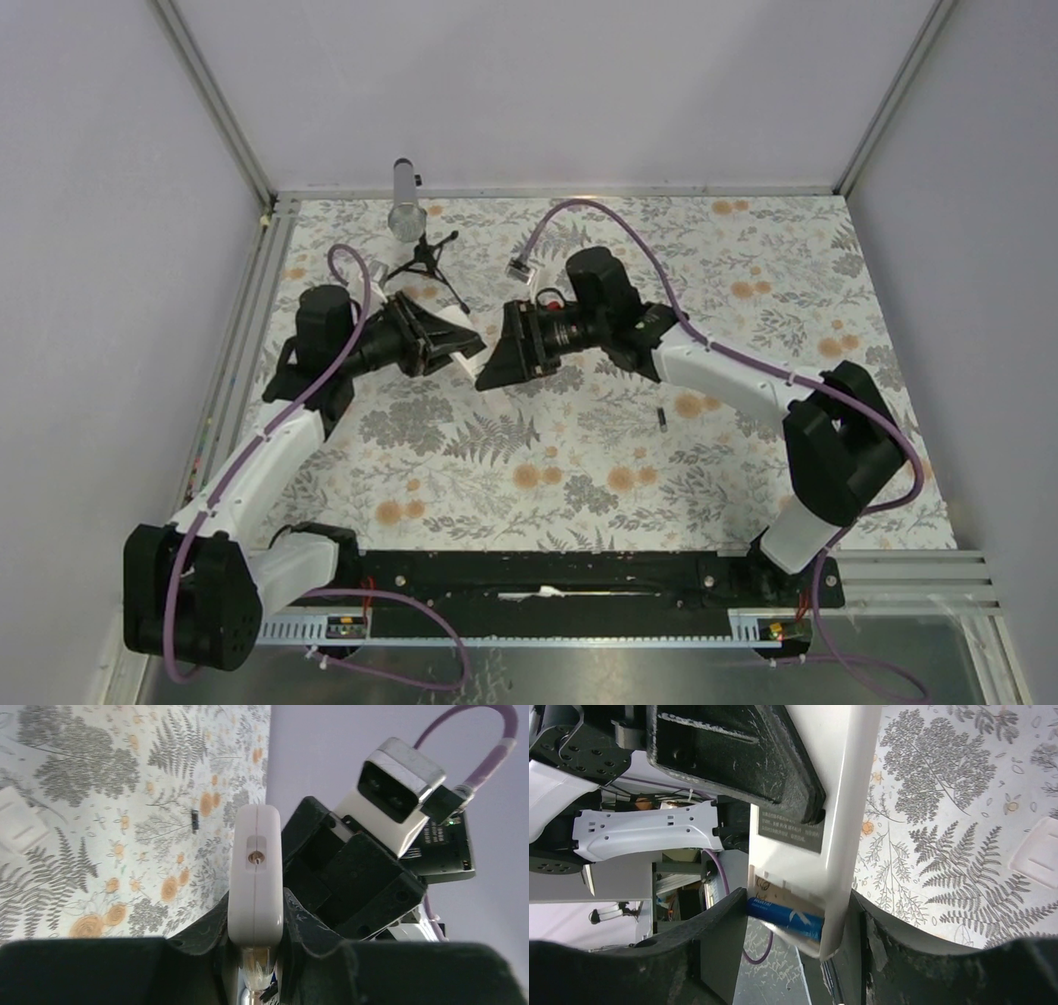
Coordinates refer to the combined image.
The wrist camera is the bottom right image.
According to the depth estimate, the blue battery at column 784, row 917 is 0.120 metres from the camera.
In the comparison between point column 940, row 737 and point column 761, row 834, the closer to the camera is point column 761, row 834.
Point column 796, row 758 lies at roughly 0.091 metres from the camera.
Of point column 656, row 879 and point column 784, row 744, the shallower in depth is point column 784, row 744.
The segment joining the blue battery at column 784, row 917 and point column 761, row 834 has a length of 0.039 metres.
